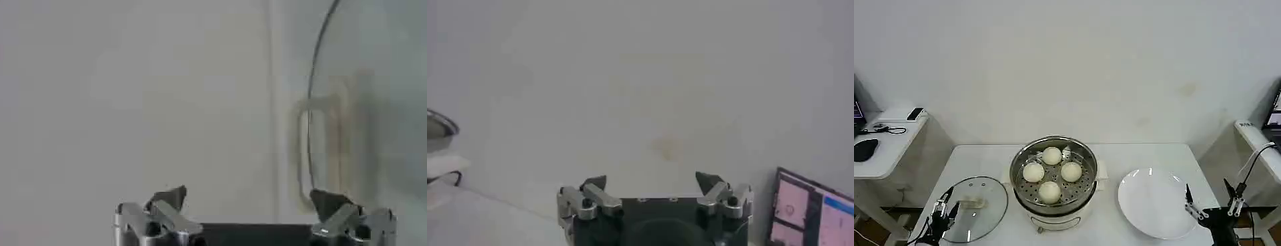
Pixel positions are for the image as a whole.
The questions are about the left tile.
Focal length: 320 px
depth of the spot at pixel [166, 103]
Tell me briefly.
Measured from the camera, the spot at pixel [166, 103] is 604 millimetres away.
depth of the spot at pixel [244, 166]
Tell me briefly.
Measured from the camera, the spot at pixel [244, 166] is 613 millimetres away.
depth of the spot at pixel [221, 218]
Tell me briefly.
Measured from the camera, the spot at pixel [221, 218] is 617 millimetres away.
